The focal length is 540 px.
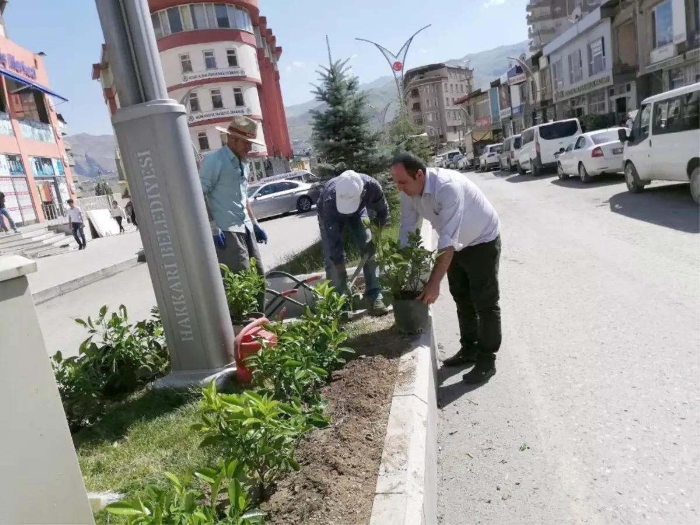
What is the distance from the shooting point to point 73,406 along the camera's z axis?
3.47 metres

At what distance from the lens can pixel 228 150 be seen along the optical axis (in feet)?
15.4

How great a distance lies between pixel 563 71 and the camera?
3853cm

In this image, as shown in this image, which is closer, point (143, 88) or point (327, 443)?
point (327, 443)

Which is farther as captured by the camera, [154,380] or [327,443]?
[154,380]

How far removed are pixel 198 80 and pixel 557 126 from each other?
101 feet

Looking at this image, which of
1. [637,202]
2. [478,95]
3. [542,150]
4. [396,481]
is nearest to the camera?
[396,481]

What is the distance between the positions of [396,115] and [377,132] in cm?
1166

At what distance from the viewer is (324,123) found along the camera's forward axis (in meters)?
11.8

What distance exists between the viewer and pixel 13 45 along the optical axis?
26969 mm

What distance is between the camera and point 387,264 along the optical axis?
4070 mm

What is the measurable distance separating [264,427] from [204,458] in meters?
0.92

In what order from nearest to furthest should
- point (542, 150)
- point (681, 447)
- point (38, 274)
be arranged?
point (681, 447)
point (38, 274)
point (542, 150)

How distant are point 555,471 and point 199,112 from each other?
43.7m

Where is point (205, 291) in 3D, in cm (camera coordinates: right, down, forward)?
(-99, 20, 367)

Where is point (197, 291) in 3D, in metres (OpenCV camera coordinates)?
(-1.04, 0.20, 3.65)

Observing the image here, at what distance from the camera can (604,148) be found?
15.0 m

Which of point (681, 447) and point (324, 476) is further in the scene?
point (681, 447)

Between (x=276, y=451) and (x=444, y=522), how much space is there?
1.01 metres

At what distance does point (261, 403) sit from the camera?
207cm

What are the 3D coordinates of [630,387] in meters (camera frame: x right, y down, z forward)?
(1.84, 0.82, 3.53)

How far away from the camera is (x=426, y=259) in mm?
4102

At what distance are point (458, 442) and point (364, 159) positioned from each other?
915cm
